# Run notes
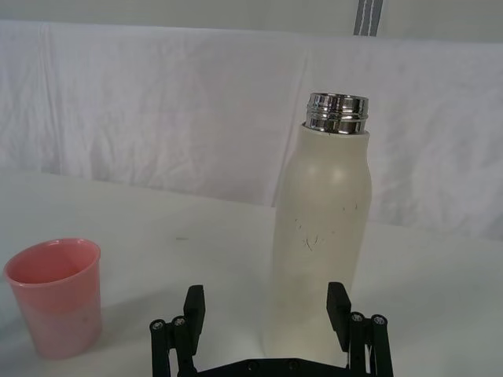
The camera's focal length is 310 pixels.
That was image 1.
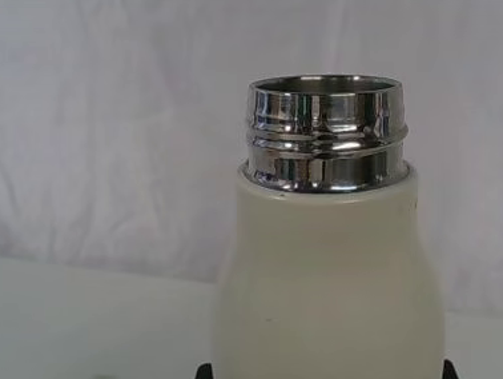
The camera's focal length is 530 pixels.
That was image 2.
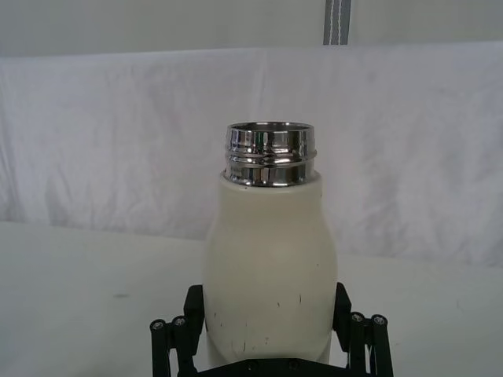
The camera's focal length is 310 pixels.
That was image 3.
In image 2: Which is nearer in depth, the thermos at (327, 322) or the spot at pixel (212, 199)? the thermos at (327, 322)
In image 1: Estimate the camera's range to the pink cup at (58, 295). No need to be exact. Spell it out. twenty-three centimetres
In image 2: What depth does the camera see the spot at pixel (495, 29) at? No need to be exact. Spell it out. forty-five centimetres
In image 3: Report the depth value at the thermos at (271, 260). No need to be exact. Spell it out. thirteen centimetres
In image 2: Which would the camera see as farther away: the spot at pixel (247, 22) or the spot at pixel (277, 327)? the spot at pixel (247, 22)
